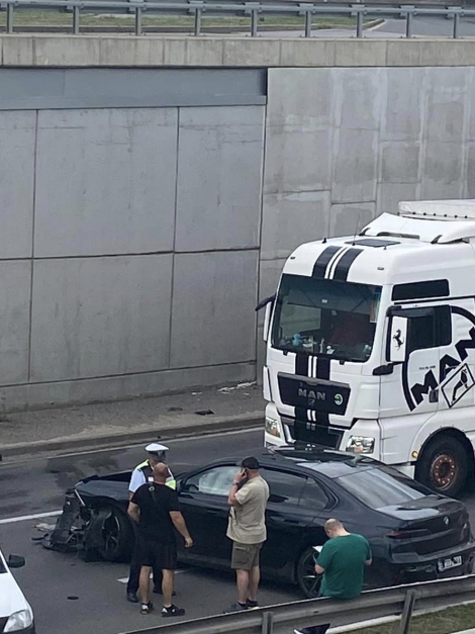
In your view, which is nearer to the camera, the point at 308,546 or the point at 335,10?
the point at 308,546

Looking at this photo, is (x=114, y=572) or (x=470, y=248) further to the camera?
(x=470, y=248)

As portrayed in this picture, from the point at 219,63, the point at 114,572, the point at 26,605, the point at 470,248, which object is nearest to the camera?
the point at 26,605

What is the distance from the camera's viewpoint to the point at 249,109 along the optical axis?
24588mm

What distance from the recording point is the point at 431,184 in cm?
2677

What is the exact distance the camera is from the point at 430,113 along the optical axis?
2654cm

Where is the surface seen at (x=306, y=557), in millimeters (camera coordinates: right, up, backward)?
(645, -2242, -13781)

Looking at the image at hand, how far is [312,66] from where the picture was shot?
25.0m

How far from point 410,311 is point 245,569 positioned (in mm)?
4897

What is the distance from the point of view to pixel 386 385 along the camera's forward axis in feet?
55.1

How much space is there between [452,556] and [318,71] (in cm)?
1327

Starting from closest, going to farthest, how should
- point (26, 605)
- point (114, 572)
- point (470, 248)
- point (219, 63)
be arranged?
point (26, 605) < point (114, 572) < point (470, 248) < point (219, 63)

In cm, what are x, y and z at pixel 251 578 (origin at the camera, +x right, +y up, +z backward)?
(12, -235, -1330)

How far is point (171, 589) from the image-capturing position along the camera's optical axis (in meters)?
13.2

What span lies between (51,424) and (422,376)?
279 inches

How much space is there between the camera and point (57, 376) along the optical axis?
2324 cm

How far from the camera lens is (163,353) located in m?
24.4

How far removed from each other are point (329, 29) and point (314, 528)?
832 inches

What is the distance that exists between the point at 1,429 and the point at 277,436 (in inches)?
225

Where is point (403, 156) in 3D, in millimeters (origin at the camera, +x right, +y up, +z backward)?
(2960, 2863, -26332)

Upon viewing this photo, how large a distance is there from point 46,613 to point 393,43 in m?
15.1

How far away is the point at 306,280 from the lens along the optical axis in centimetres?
1766
